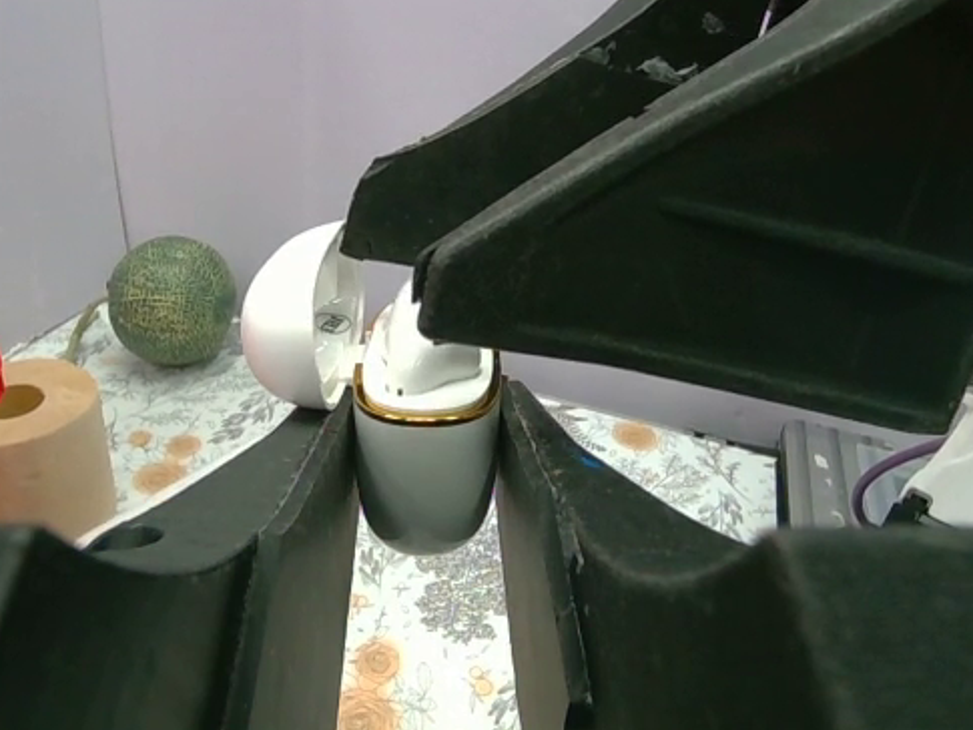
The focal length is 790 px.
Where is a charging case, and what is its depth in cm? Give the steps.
Location: (428, 480)
Edge pixels: (285, 245), (486, 510)
Apparent span = sqrt((486 - 285)^2 + (510 - 245)^2) = 333 px
Actual span ≈ 5.2 cm
Depth = focal length * actual span / apparent span = 790 * 5.2 / 333 = 12.3 cm
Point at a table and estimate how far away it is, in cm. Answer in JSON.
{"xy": [420, 662], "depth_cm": 49.1}
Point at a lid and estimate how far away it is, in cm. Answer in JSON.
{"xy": [293, 321], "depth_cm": 11.1}
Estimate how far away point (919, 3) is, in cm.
9.5
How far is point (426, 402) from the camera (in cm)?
11.4
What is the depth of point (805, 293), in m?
0.113
